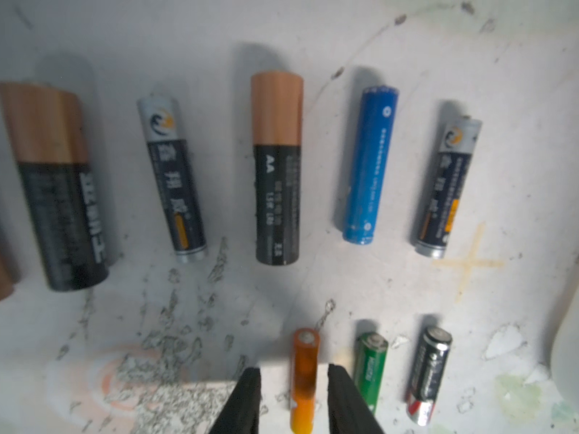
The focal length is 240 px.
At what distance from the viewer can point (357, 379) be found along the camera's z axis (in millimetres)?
97

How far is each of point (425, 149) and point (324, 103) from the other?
0.123 feet

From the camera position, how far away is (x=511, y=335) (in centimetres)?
10.9

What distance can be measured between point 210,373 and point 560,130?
0.155 meters

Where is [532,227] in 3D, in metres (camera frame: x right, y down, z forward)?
(0.098, 0.004, 0.095)

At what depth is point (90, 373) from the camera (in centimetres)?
8.9

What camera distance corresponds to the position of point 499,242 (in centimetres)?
9.5

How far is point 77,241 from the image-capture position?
6.7 cm

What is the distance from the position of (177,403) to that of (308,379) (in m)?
0.054

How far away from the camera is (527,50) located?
0.078m

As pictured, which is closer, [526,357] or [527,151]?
[527,151]

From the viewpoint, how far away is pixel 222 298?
8.7cm

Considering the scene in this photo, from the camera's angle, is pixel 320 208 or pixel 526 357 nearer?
pixel 320 208

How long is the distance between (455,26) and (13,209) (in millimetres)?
140

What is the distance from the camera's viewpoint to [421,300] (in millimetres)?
97

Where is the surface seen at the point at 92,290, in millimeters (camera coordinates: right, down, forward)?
(-66, 23, 82)

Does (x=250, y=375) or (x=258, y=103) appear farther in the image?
(x=250, y=375)

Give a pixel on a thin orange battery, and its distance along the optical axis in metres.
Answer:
(305,383), 0.090 metres
